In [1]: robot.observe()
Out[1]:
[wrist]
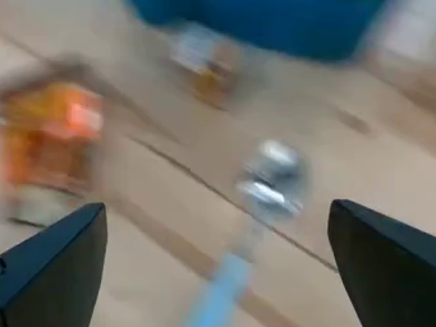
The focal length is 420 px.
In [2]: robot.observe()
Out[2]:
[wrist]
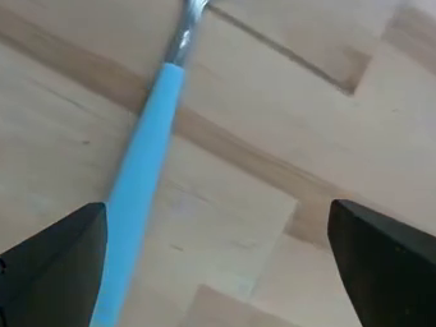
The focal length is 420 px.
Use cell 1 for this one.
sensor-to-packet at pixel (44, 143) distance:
24.9 centimeters
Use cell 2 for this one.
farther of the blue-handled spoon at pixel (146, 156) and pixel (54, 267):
The blue-handled spoon at pixel (146, 156)
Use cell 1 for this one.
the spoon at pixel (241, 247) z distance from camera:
23.6 centimeters
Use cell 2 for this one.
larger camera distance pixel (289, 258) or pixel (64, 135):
Pixel (289, 258)
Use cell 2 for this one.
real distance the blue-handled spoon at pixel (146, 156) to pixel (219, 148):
2.8 centimeters
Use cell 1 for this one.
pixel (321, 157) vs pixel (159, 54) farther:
Pixel (159, 54)
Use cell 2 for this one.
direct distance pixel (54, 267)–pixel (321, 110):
11.6 centimeters
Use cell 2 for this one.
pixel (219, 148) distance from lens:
15.0 centimeters
